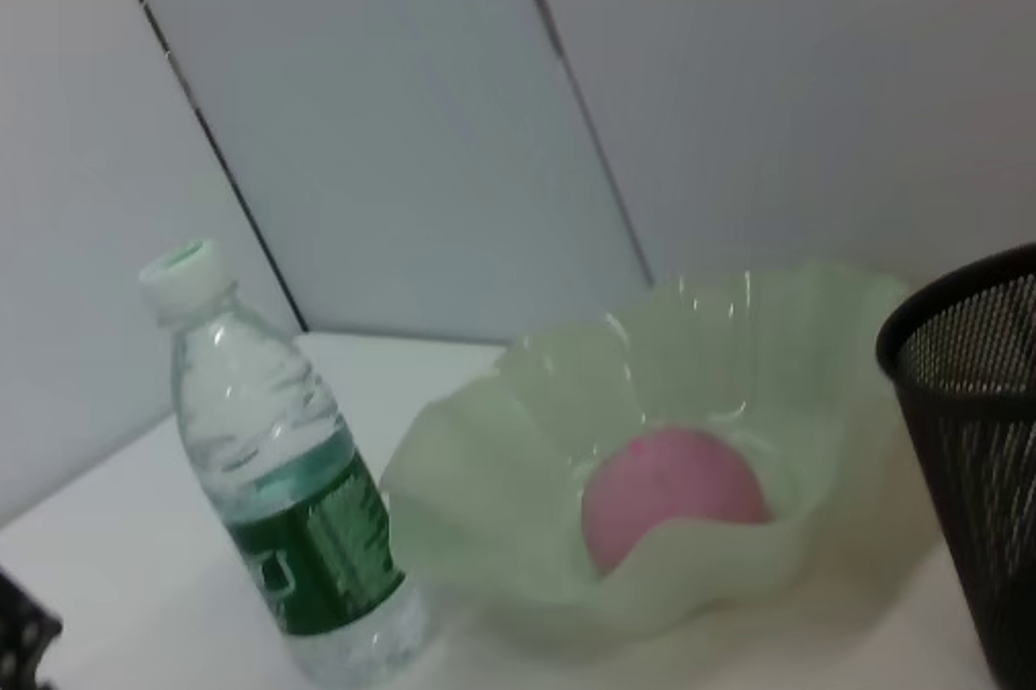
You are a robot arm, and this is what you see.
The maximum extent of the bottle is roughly seven inches.
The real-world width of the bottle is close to two inches.
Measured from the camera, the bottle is eighteen inches away.
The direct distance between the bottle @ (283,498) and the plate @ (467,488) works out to four inches.
